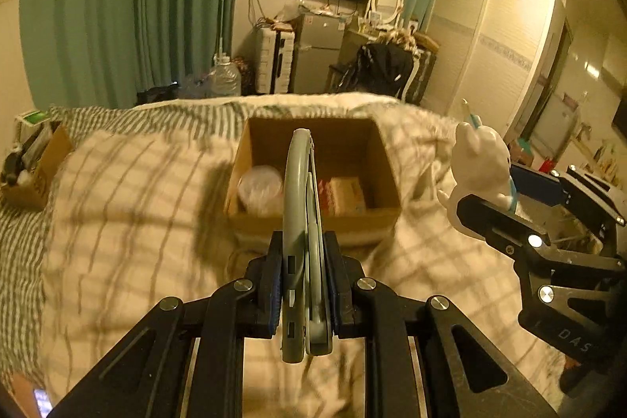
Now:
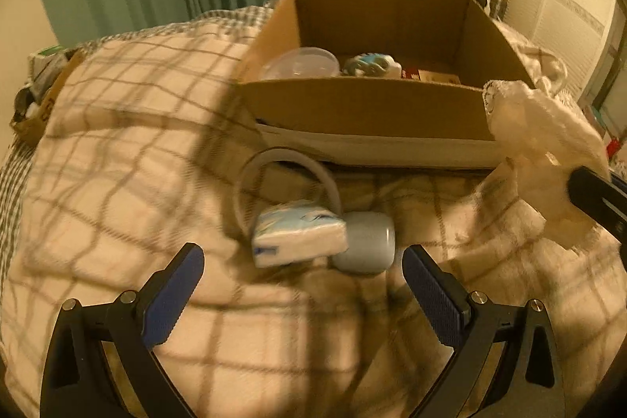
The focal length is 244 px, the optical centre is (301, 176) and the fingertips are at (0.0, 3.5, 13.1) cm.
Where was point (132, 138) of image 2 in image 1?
[150, 235]
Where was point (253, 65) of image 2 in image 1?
[230, 199]
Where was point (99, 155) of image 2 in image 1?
[126, 245]
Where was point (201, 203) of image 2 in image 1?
[205, 278]
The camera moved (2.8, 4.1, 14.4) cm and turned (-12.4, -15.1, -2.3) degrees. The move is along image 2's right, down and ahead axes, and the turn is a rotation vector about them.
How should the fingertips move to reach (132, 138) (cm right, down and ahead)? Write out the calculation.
Match in image 1: (150, 235)
Lens distortion: significant, but it mostly cancels in the depth
With the camera's turn undone = (150, 235) rotated by (12.4, 15.1, 2.3) degrees = (230, 173)
Disparity in x = 230 - 132 = 98 px
Pixels from centre = 230 - 301 = -71 px
Depth = (focal length * move right - pixels from centre * move ahead) / disparity = (244 * 2.8 - (-71) * 14.4) / 98 = (683.2 - (-1022.4)) / 98 = 1705.6 / 98 = 17.4 cm
Right of the camera: about -14.8 cm
Down from the camera: about -3.3 cm
Offset = (right, down, depth) - fingertips = (-14.8, -3.3, 17.4) - (0.0, 3.5, 13.1) = (-14.8, -6.8, 4.3) cm
Between the fingers? no
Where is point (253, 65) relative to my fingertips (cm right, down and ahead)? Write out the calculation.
Match in image 1: (230, 199)
Lens distortion: too large to triangulate
Depth by eye: about 16.0 cm
Right of the camera: about -3.5 cm
Down from the camera: about -8.0 cm
Offset = (right, down, depth) - fingertips = (-3.5, -8.0, 16.0) - (0.0, 3.5, 13.1) = (-3.5, -11.5, 2.9) cm
Between the fingers? no
